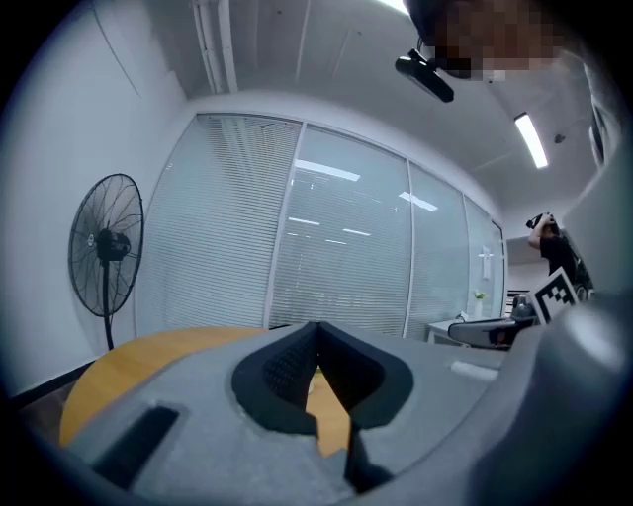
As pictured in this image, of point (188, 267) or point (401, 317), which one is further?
point (401, 317)

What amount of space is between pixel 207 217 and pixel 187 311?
0.624 m

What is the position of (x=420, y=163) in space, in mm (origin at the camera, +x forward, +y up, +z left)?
(1298, 952, -1150)

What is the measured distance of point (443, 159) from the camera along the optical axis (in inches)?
57.20

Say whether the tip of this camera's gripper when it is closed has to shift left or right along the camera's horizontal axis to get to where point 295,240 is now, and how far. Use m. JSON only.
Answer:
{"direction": "left", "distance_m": 0.139}

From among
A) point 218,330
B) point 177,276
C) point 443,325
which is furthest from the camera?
point 443,325

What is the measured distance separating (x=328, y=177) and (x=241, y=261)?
84.0cm

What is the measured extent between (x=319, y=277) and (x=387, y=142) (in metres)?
1.464

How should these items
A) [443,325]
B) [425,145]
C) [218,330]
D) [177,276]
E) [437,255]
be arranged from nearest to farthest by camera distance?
[218,330] < [177,276] < [443,325] < [437,255] < [425,145]

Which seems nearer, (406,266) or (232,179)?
(232,179)

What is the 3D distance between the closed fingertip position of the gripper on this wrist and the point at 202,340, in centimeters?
70.2

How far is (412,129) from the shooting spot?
1372 millimetres

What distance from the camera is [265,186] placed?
3.061 feet

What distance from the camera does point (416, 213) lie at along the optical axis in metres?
1.190

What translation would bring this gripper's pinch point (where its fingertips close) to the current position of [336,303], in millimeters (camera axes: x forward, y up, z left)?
(841, -304, -131)

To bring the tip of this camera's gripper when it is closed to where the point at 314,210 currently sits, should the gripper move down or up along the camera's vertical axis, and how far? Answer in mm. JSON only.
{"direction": "up", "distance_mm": 326}

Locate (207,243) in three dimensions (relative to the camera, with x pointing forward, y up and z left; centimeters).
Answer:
(81.6, 4.2, 68.1)

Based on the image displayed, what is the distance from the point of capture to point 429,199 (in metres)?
1.263

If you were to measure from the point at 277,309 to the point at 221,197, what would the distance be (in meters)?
0.821

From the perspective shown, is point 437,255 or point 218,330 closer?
point 218,330

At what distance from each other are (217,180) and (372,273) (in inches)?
50.28

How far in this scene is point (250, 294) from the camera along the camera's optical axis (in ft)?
2.777

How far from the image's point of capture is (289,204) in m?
0.954

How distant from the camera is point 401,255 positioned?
1.100 m

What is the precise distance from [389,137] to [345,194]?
95.7 centimetres

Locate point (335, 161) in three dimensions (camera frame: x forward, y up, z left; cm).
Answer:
(106.8, 70.0, -15.7)

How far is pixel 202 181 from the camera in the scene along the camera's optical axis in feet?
2.750
